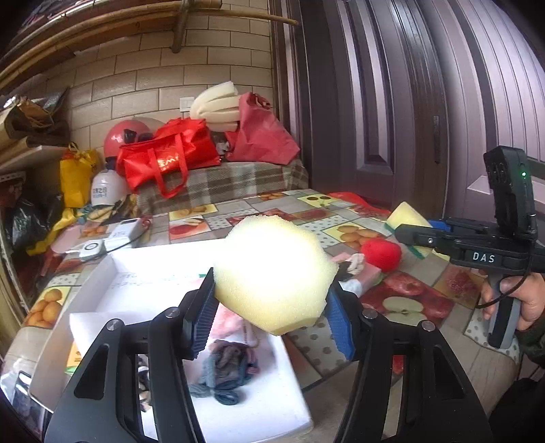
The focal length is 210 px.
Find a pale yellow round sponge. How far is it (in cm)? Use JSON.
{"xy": [273, 269], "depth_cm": 10.1}
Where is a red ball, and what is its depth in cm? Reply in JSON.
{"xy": [381, 254], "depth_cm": 26.9}
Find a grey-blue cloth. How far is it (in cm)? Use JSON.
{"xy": [225, 371], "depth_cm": 13.7}
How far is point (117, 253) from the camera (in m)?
0.302
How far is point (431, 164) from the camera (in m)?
0.472
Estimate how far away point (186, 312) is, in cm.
7.6
